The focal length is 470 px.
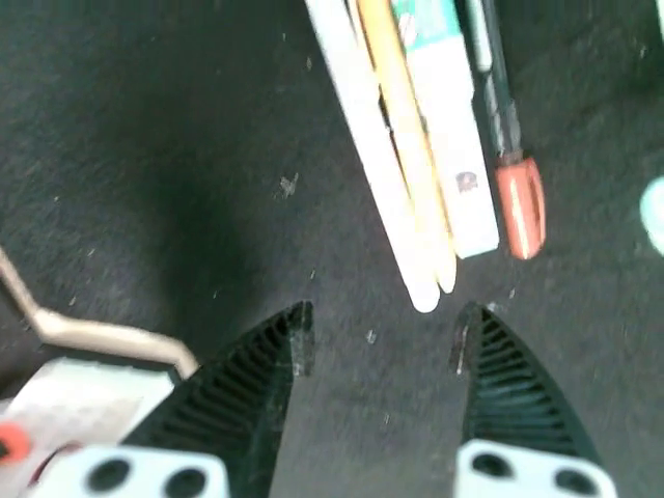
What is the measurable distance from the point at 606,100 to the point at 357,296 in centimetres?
13.8

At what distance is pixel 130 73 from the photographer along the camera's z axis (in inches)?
7.05

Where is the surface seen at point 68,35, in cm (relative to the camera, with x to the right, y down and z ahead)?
(-9.6, -7.7, 17.4)

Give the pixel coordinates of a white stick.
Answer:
(368, 156)

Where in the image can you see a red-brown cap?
(519, 202)

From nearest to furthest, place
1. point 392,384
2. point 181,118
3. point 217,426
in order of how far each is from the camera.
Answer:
1. point 217,426
2. point 181,118
3. point 392,384

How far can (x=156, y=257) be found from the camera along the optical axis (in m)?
0.202

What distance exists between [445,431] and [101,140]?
21.5 centimetres

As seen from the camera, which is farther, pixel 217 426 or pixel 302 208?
pixel 302 208

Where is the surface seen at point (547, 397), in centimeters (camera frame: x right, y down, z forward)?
(4.4, 3.2, 9.7)

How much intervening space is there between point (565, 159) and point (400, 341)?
112mm

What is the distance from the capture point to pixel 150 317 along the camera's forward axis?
210 millimetres

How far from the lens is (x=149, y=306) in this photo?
8.21 inches

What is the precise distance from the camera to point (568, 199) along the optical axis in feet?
0.711

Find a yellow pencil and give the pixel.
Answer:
(407, 156)

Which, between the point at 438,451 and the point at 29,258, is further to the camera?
the point at 438,451

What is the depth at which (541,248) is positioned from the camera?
0.224 meters

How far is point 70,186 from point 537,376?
180 millimetres

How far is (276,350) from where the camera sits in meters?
0.117

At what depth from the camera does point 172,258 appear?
0.666ft
